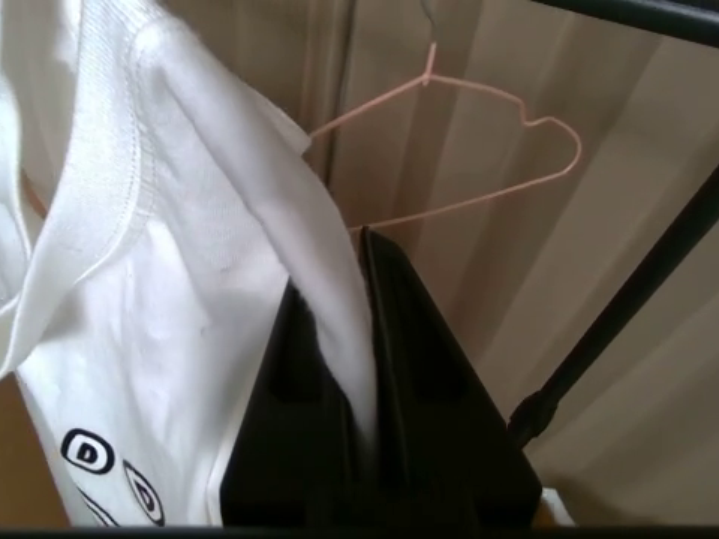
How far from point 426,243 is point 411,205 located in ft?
0.266

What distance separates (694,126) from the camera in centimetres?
60.9

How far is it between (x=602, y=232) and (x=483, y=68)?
0.988 ft

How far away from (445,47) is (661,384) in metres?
0.644

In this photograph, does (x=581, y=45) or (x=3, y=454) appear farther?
(x=3, y=454)

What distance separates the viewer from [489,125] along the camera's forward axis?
73.0 cm

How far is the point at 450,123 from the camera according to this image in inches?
29.80

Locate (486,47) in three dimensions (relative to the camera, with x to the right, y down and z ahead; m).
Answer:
(0.168, -0.297, 0.661)

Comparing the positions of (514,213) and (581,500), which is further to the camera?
(581,500)

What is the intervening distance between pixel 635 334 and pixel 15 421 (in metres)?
1.263

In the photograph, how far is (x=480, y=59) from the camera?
0.675 metres

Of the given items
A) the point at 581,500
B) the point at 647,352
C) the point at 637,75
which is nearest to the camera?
the point at 637,75

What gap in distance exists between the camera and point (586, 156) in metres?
0.693

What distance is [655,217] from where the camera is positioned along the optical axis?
0.703 metres

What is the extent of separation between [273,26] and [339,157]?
247mm

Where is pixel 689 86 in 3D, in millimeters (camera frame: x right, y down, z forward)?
(375, -209, 585)

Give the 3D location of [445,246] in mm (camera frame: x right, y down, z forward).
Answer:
(157, -43, 912)

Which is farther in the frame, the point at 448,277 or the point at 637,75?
the point at 448,277

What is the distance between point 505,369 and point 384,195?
44.6 centimetres

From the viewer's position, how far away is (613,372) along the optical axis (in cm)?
87.8

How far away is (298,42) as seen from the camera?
0.768 meters

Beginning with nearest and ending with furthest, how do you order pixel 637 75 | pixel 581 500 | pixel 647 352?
pixel 637 75 → pixel 647 352 → pixel 581 500

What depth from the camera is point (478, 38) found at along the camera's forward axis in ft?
2.157
